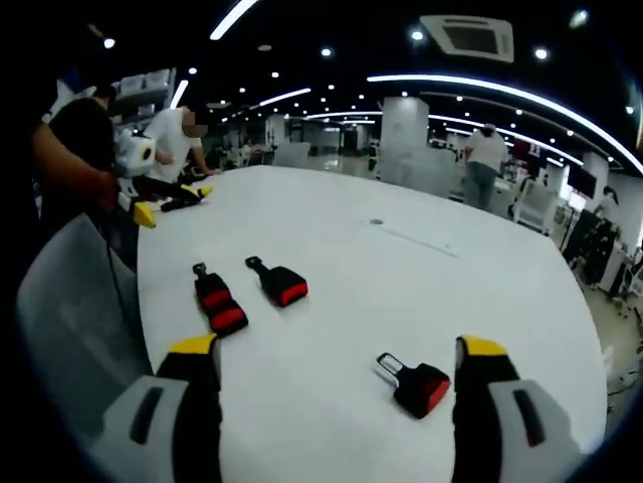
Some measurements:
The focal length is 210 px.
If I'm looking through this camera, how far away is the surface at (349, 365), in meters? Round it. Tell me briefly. Seen from the camera, the surface at (349, 365) lies at a depth of 0.22 m.
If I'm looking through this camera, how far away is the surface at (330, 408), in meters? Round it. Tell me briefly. Seen from the camera, the surface at (330, 408) lies at a depth of 0.17 m.
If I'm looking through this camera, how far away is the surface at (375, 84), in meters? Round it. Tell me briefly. Seen from the camera, the surface at (375, 84) lies at a depth of 4.01 m.
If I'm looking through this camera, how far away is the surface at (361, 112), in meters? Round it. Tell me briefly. Seen from the camera, the surface at (361, 112) lies at a depth of 5.29 m.
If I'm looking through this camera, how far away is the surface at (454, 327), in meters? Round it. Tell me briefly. Seen from the camera, the surface at (454, 327) lies at a depth of 0.26 m.
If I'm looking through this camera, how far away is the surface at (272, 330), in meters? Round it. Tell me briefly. Seen from the camera, the surface at (272, 330) lies at a depth of 0.26 m.
